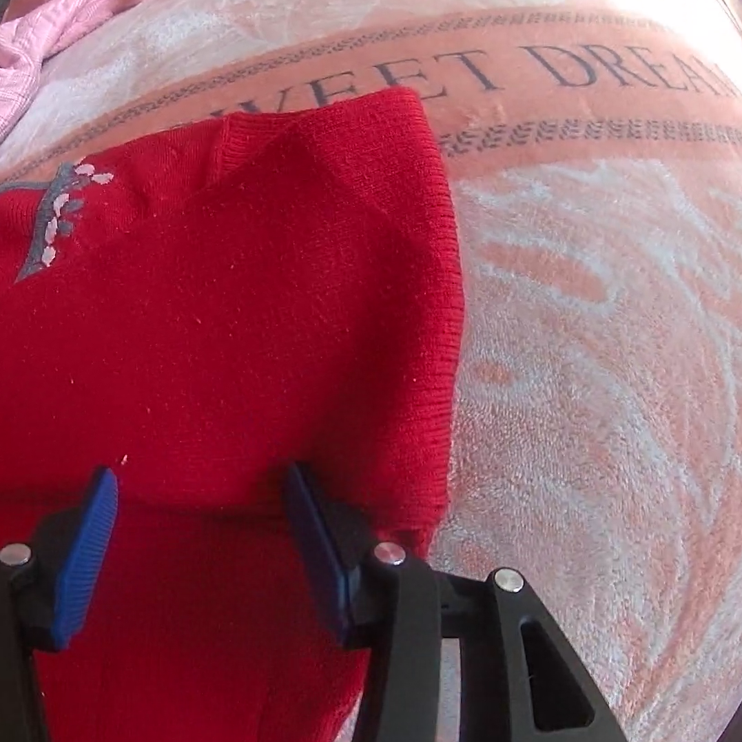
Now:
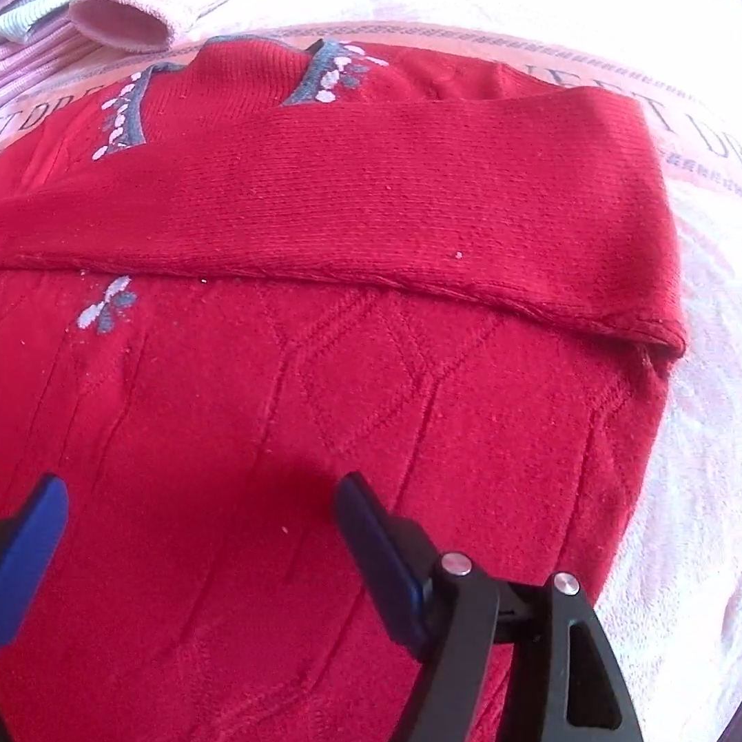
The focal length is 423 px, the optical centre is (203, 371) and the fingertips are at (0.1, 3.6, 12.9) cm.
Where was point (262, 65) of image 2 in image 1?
[6, 227]
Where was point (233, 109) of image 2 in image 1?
out of view
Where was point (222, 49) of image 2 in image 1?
out of view
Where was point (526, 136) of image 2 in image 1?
[221, 240]
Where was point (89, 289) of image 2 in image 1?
out of view
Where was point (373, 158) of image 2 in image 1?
[67, 339]
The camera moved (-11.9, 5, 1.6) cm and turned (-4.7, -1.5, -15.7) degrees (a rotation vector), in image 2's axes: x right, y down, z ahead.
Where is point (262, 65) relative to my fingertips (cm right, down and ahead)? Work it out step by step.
Match in image 1: (6, 227)
Lens distortion: too large to triangulate
Depth by eye ≈ 20.4 cm
Right of the camera ≈ 3.6 cm
Down from the camera ≈ -18.4 cm
Offset = (right, down, depth) - fingertips = (3.6, -18.4, 20.4) - (0.1, 3.6, 12.9) = (3.5, -22.0, 7.5) cm
Between the fingers? no
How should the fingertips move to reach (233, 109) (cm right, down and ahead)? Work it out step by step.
Match in image 1: out of view, so can't triangulate
Depth by eye ≈ 21.3 cm
Right of the camera ≈ 1.7 cm
Down from the camera ≈ -15.4 cm
Offset = (right, down, depth) - fingertips = (1.7, -15.4, 21.3) - (0.1, 3.6, 12.9) = (1.6, -19.0, 8.4) cm
Between the fingers? no
